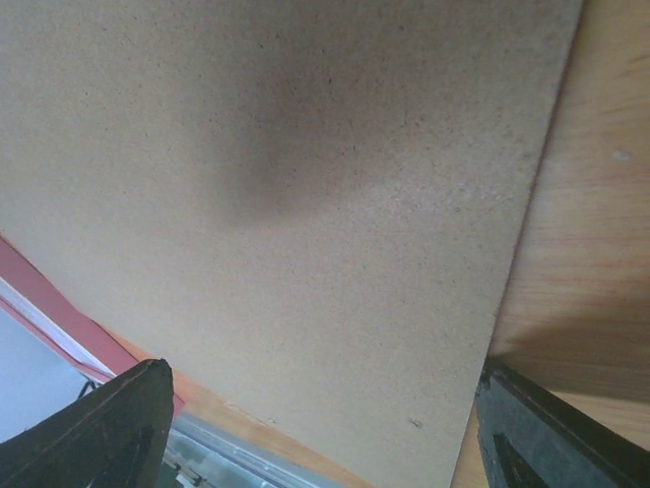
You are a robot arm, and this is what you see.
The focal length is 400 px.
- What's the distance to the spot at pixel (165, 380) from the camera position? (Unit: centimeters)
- 9.1 cm
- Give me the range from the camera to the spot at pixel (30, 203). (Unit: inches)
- 8.1 in
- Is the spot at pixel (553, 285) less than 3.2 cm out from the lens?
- no
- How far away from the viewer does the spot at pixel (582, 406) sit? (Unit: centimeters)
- 8.6 cm
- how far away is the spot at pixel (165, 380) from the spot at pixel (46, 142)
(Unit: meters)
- 0.106 m
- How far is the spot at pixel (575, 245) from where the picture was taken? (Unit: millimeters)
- 61 mm
